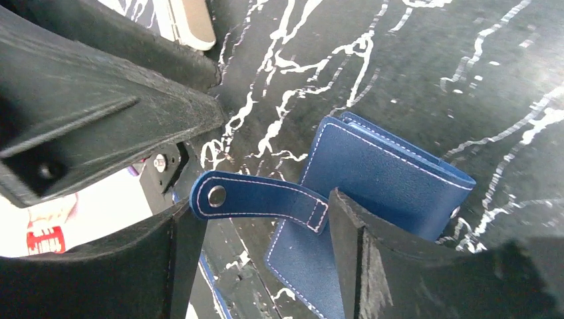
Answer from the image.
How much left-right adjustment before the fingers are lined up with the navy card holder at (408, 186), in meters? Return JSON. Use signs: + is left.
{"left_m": -0.064}

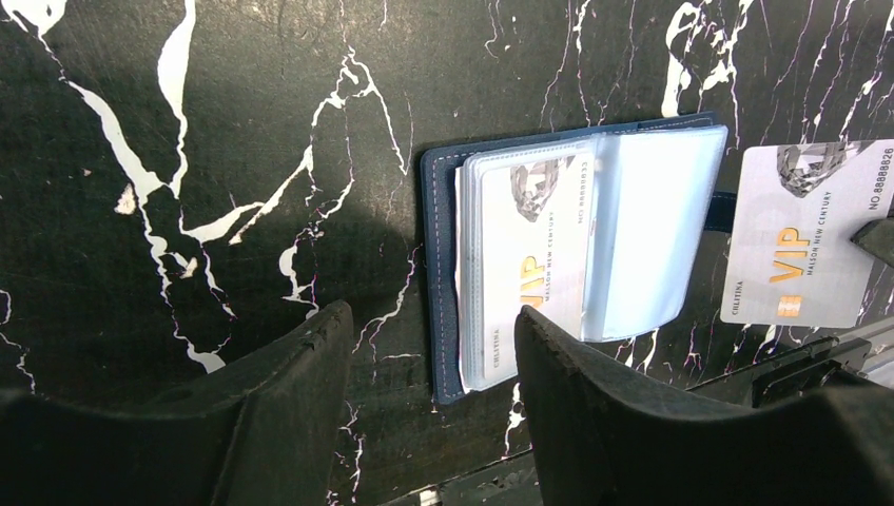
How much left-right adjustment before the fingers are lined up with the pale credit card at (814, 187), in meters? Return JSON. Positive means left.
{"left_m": -0.157}

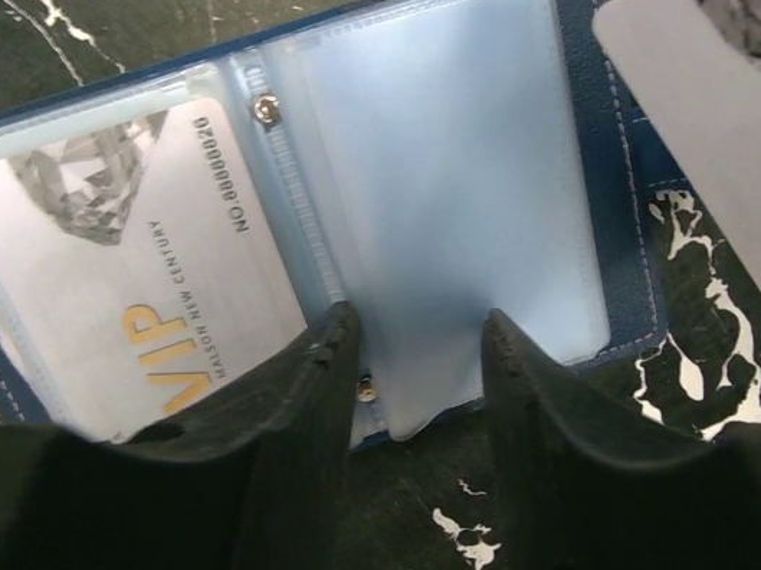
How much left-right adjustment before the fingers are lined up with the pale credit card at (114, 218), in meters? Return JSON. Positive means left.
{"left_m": 0.068}

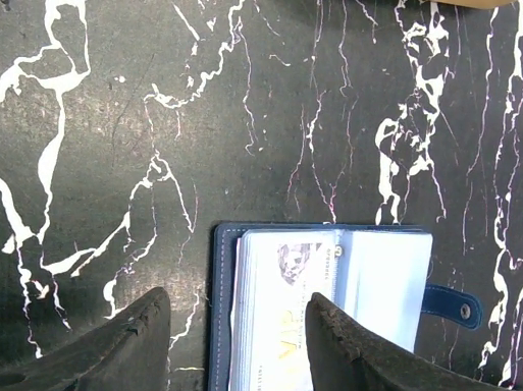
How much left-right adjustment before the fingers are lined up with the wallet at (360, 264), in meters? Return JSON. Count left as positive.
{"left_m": -0.070}

